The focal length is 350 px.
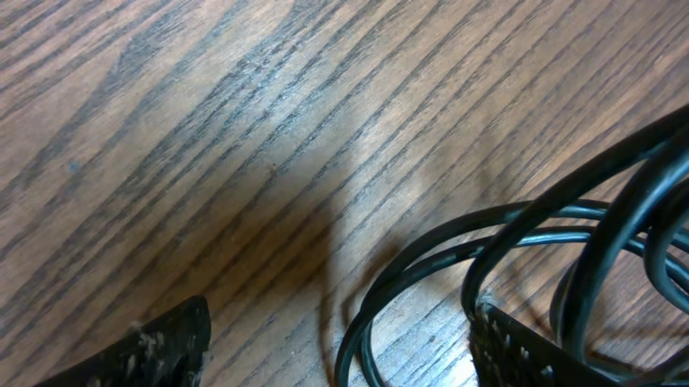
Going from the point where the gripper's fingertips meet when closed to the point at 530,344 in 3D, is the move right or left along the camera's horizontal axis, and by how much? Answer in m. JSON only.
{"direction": "right", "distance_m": 0.038}

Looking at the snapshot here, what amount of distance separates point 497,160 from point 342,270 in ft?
0.227

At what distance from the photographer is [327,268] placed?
11.7cm

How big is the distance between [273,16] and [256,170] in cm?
4.9

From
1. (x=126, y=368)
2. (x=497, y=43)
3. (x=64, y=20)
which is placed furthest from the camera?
(x=497, y=43)

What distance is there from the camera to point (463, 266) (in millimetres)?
127

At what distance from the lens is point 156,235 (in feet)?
0.348

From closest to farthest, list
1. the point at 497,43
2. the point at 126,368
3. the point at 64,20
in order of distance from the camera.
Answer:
1. the point at 126,368
2. the point at 64,20
3. the point at 497,43

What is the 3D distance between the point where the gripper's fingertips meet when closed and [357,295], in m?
0.025

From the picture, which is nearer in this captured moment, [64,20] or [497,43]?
[64,20]

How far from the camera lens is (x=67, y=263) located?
0.101 m

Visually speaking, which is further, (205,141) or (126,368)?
(205,141)

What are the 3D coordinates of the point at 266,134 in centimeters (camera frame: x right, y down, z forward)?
(-2.5, -1.9, 11.1)

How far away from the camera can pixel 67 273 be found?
0.102 meters

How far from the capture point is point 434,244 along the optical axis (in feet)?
0.392

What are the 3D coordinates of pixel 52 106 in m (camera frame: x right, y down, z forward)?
(-0.084, -0.025, 0.099)

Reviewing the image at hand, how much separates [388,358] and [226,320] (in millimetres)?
57

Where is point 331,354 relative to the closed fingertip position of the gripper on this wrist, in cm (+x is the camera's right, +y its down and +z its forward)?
(-0.4, 2.1, 2.3)

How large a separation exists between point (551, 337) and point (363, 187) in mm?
97

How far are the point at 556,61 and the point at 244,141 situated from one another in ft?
0.388

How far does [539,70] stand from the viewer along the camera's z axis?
0.130 metres

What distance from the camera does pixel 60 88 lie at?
0.326 ft

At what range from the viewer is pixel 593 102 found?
13.5 centimetres

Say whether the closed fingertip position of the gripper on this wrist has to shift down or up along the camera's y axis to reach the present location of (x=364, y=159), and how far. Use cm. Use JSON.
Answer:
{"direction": "up", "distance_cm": 4.5}

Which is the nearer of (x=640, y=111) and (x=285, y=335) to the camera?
(x=285, y=335)

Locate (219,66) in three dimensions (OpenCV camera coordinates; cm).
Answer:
(-3.9, -4.0, 10.8)

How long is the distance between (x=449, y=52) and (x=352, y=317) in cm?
9.9
